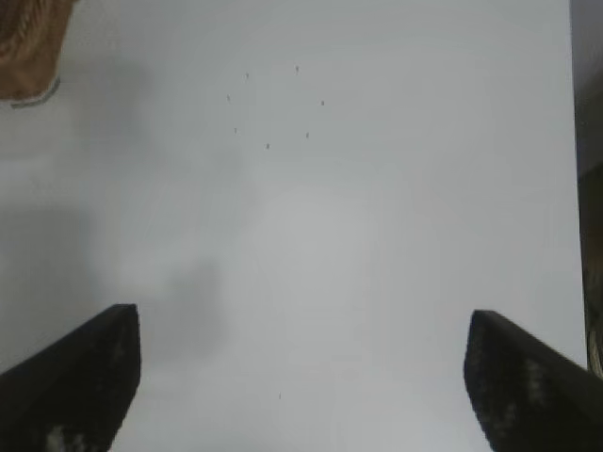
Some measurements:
1. whats closer to the camera the surface at (x=191, y=364) or the surface at (x=112, y=410)
the surface at (x=112, y=410)
2. Distance from the surface at (x=286, y=199) to the surface at (x=191, y=364) (cm)?
15.2 cm
3. How far away does the surface at (x=286, y=199) sit from the point where this was shot (cm)?
41.3 cm
4. Give me the depth of the surface at (x=457, y=354). Answer in cm.
37.4 cm
5. how about the surface at (x=102, y=403), is it farther than 7 cm from the camera
Answer yes or no.
yes
6. I need to know: is the surface at (x=276, y=217) over 70 cm from the camera? Answer yes or no.
no
